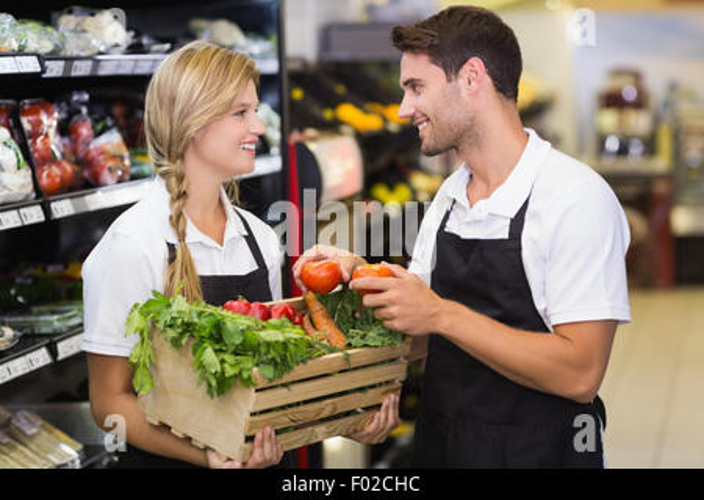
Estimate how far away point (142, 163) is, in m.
3.381
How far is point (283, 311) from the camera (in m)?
2.244
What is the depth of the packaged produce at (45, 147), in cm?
299.2
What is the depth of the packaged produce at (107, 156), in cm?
318.4
